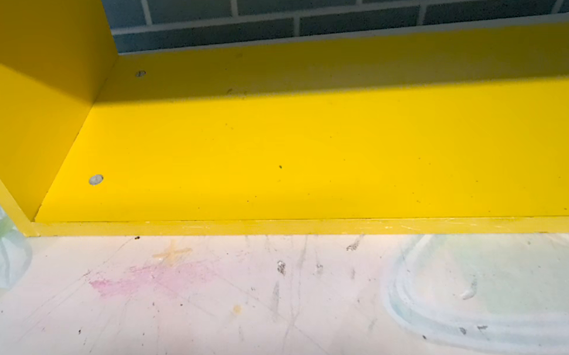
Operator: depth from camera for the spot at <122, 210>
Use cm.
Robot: Around 23.7 cm
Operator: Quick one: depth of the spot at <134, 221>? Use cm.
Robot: Around 23.0 cm
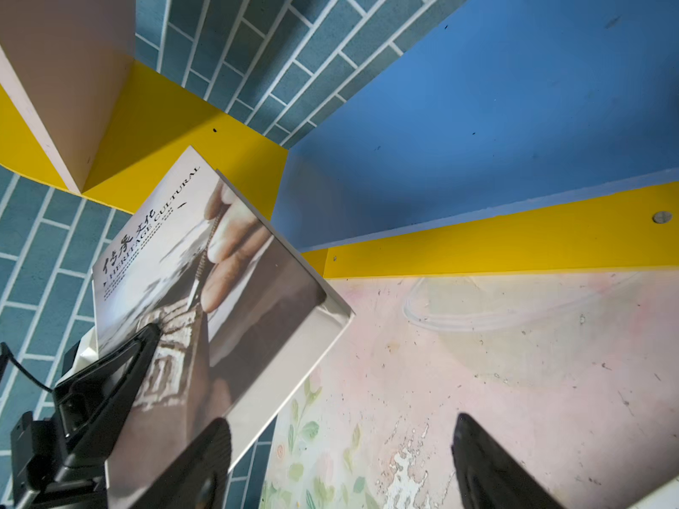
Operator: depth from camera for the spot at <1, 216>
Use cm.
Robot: Around 42.4 cm
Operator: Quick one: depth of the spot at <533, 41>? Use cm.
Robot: Around 20.4 cm
